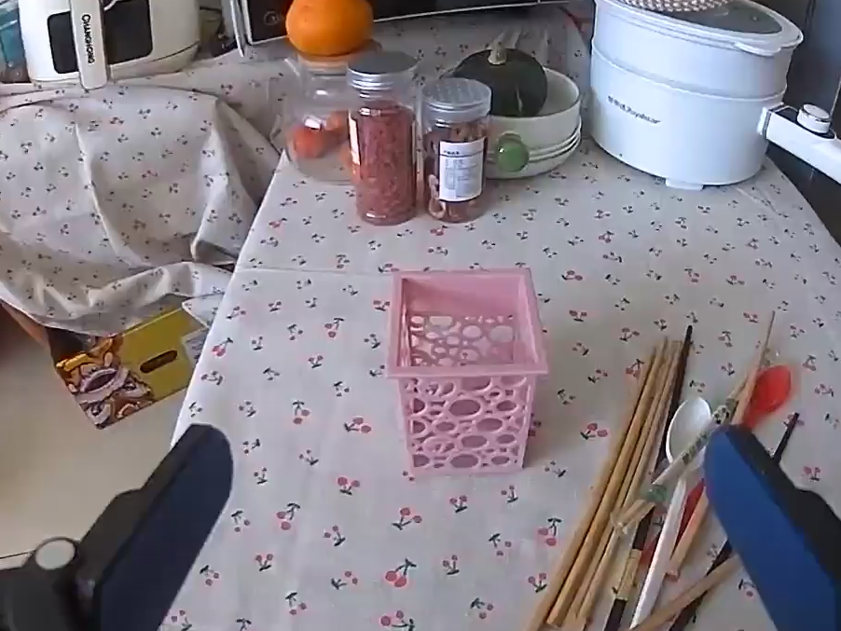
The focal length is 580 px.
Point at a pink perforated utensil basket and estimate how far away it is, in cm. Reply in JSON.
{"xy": [456, 409], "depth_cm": 28.8}
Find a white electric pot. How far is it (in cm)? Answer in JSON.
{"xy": [689, 89], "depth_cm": 49.7}
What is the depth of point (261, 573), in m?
0.270
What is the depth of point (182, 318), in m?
0.685
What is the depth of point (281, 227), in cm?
50.7
